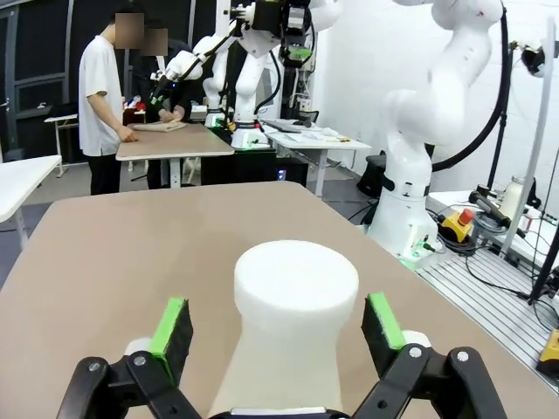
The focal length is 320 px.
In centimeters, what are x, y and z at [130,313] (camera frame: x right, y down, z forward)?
(-16.7, 11.2, 31.8)

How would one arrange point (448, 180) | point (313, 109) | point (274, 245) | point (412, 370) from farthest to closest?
point (313, 109), point (448, 180), point (274, 245), point (412, 370)

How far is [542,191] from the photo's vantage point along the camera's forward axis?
1.670 m

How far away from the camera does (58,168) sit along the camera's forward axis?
3.633 meters

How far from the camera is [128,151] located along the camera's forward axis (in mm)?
1471

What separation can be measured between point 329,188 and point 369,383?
11.315 feet

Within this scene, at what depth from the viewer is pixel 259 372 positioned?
0.126m

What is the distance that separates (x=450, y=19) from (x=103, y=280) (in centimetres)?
88.4

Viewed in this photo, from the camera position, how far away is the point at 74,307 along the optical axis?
31.0 cm

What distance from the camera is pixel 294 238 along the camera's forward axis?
0.516m

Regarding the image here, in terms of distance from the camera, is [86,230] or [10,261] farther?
[10,261]

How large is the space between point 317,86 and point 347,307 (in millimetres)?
4706

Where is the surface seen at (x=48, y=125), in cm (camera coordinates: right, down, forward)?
(-343.0, -133.3, 369.4)

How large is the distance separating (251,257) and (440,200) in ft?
3.494

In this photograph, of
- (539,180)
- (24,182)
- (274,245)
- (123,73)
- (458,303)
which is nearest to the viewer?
(274,245)

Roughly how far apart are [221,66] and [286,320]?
2.440m

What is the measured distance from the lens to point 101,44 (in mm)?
1405

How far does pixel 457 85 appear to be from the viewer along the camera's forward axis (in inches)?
21.83

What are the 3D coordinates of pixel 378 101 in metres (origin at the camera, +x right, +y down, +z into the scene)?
(1.125, -1.272, 3.287)

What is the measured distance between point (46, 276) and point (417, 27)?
11.191ft

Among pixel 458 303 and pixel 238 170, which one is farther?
pixel 238 170

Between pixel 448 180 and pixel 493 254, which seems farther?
pixel 448 180

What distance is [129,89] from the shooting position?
3870 millimetres
